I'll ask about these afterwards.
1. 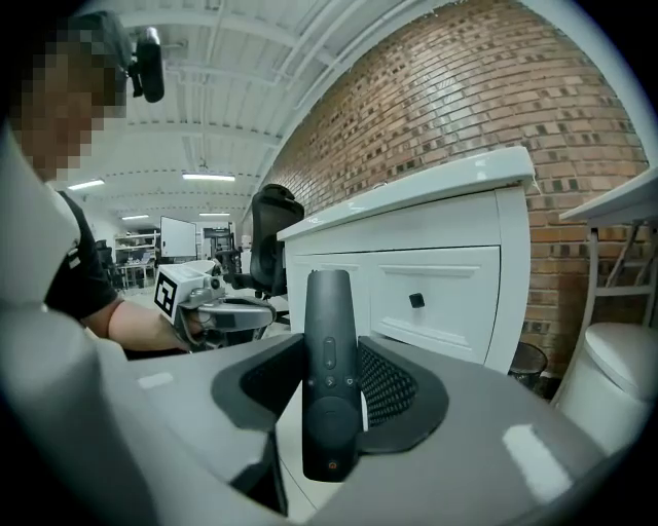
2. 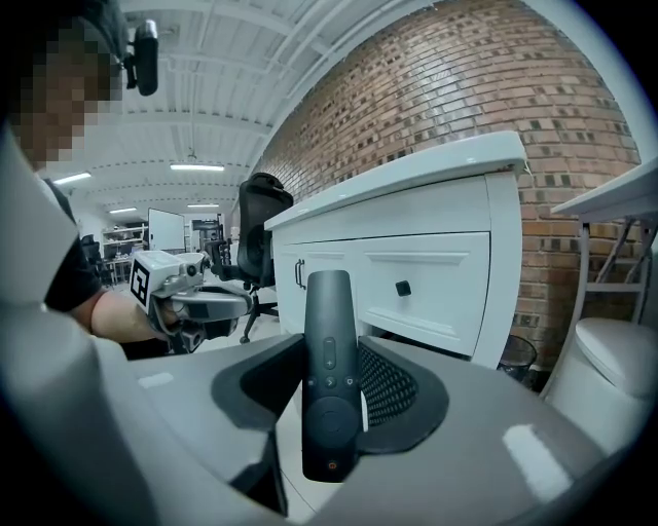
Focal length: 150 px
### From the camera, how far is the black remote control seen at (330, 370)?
roughly 3.5 in

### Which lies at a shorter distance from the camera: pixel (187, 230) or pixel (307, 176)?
pixel (307, 176)

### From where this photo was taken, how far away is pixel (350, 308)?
roughly 4.4 in

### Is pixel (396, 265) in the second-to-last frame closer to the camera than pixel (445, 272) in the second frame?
no

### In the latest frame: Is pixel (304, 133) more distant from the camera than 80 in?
no

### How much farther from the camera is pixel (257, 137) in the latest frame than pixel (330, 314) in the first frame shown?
95.2 in

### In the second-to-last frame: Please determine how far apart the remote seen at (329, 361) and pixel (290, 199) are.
roughly 46.7 in

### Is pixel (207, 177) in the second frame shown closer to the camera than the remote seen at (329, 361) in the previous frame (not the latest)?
no

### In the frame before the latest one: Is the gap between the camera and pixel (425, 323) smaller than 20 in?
yes

